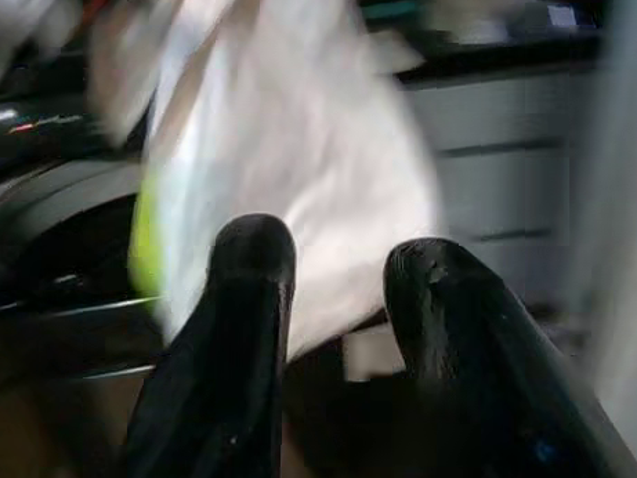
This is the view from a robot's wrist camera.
Prompt: Roughly how far is the spot at pixel <249, 296> from the spot at pixel <597, 323> in the actual scene (metres)? Roughly is fine.
Response: 0.31

Prompt: Determine whether the spot at pixel <587, 326> is located at a distance greater than 0.7 m from the camera. Reply YES or NO.
Response: NO

Prompt: If I'm looking through this camera, how far away is the spot at pixel <507, 362> (metres)? Roughly is fine.
Response: 0.06

Prompt: What depth would a depth sensor at the camera report for the spot at pixel <597, 323> (metres)? Roughly is fine.
Response: 0.33

